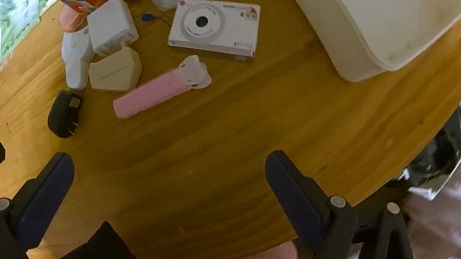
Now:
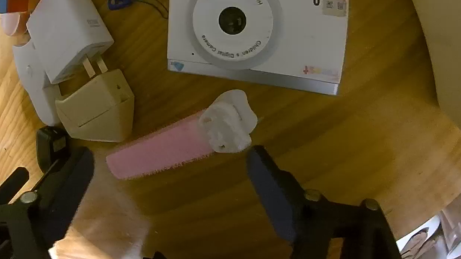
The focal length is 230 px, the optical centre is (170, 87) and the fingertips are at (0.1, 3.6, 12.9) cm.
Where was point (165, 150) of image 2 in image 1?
[156, 89]
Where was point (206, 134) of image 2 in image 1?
[182, 75]
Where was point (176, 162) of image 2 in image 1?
[161, 98]
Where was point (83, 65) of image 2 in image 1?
[119, 43]
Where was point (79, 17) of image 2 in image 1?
[126, 16]
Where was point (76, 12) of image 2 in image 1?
[125, 12]
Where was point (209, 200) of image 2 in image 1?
[177, 146]
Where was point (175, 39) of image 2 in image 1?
[174, 30]
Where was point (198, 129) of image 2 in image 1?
[177, 72]
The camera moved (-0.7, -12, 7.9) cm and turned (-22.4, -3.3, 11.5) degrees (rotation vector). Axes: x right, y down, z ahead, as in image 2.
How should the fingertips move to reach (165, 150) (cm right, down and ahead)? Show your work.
Match in image 1: (156, 89)
Lens distortion: small
Corrected for the turn = (156, 89) rotated by (22.4, 3.3, -11.5) degrees = (160, -3)
Parallax in y = -3 - 150 = -153 px
Pixels from centre = -3 - 87 = -90 px
Depth = (focal length · move down - pixels from centre · move ahead) / parallax = (230 · (-12) - (-90) · 7.9) / (-153) = (-2760 - (-711)) / (-153) = -2049 / (-153) = 13.4 cm
Right of the camera = (x - centre x) · depth / focal length = (165 - 170) · 13.4 / 230 = -0.3 cm
Down from the camera = (y - centre y) · depth / focal length = (150 - 87) · 13.4 / 230 = 3.7 cm
From the fingertips = (right, down, depth) - fingertips = (-0.3, 3.7, 13.4) - (0.1, 3.6, 12.9) = (-0.4, 0.1, 0.5) cm
Would the fingertips close on that exact spot? yes
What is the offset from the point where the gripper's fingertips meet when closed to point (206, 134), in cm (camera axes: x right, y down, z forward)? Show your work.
Match in image 1: (182, 75)
Lens distortion: small
Corrected for the turn = (182, 75) rotated by (22.4, 3.3, -11.5) degrees = (185, -26)
Parallax in y = -26 - 134 = -160 px
Pixels from centre = -26 - 87 = -113 px
Depth = (focal length · move down - pixels from centre · move ahead) / parallax = (230 · (-12) - (-113) · 7.9) / (-160) = (-2760 - (-892.7)) / (-160) = -1867.3 / (-160) = 11.7 cm
Right of the camera = (x - centre x) · depth / focal length = (206 - 170) · 11.7 / 230 = 1.8 cm
Down from the camera = (y - centre y) · depth / focal length = (134 - 87) · 11.7 / 230 = 2.4 cm
From the fingertips = (right, down, depth) - fingertips = (1.8, 2.4, 11.7) - (0.1, 3.6, 12.9) = (1.7, -1.2, -1.2) cm
Would the fingertips close on that exact spot? maybe
